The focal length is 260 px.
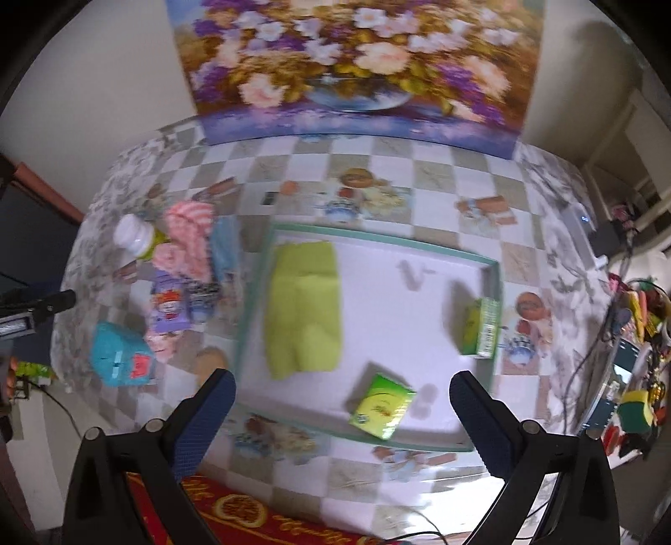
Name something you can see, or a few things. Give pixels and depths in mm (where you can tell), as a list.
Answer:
- folded lime-green cloth (304,310): 291 mm
- red patterned mat (251,512)
- large flower painting (356,63)

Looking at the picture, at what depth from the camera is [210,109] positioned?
351 mm

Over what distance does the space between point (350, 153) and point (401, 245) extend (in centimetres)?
19.1

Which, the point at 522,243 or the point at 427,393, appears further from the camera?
the point at 522,243

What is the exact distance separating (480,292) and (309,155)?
0.34m

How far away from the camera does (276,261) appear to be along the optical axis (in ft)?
1.06

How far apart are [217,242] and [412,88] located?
1.234 feet

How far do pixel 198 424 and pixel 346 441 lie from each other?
0.25 meters

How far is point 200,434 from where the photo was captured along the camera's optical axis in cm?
7.1

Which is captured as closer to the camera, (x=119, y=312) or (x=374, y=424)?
(x=374, y=424)

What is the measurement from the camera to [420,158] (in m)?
0.36

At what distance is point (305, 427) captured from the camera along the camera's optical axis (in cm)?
26.8

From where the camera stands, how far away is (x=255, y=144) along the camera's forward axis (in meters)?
0.41

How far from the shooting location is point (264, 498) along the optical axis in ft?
0.84

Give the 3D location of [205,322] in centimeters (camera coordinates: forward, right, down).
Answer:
(33.1, -19.2, 3.9)

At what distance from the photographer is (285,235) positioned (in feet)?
1.11

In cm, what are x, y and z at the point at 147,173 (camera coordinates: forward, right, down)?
(44.6, -47.1, -29.8)
